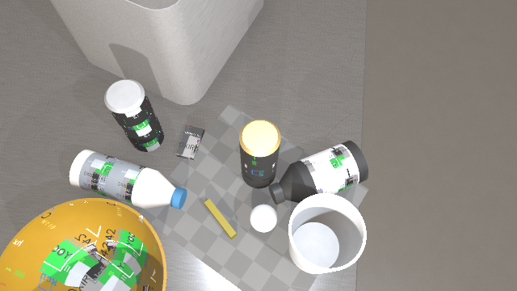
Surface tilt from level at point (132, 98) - 0 deg
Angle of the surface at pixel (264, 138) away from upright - 90 deg
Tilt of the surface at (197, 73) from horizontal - 90 deg
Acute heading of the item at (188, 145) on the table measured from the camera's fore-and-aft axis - 13 deg
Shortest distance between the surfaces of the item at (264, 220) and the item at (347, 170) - 0.007 metres
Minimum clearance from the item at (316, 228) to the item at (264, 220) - 0.023 metres
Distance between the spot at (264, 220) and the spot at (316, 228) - 0.082 metres
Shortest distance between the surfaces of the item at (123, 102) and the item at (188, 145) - 0.029 metres
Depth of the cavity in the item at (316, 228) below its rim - 0.102 metres
